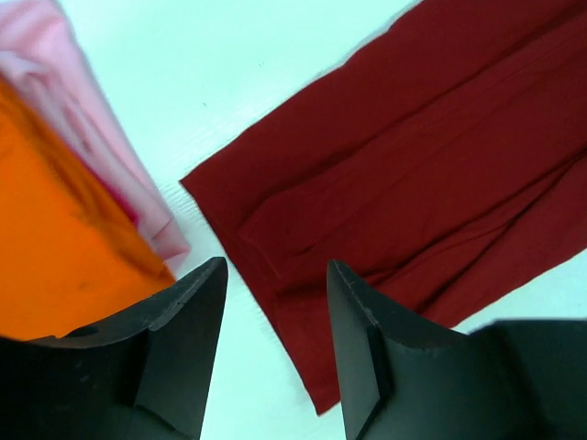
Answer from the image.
- How far does the hand need to go straight ahead to be even with the dark red cloth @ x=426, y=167, in inches? Digits only.
= 5.0
- What direction, left or right, puts the gripper in line with the dark red cloth?
= right
